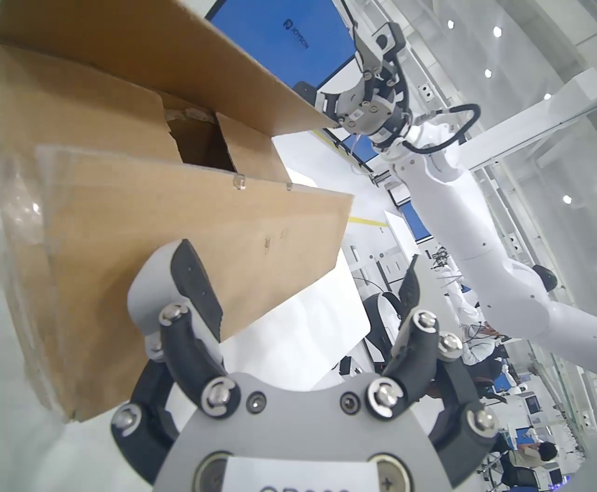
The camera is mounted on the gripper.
**Is the spot at pixel column 277, row 30 further away from the camera than the spot at pixel column 364, row 208? Return a boolean.**
false

**distance camera the spot at pixel column 480, row 146
Round it.**
4.40 m

**Could you work out the distance between the spot at pixel column 443, row 437 and the spot at pixel column 70, row 225? Round it.**
0.14 m

**what is distance of the spot at pixel column 154, row 435 to the camera
Round it.**
0.06 m

**How far is the spot at pixel column 70, row 225 from me, looking through this camera? Round it.**
0.07 m

**What's the camera depth reading for the spot at pixel column 406, row 392? Round it.**
0.06 m

**Report the depth value at the spot at pixel column 443, row 437. Round it.**
0.06 m

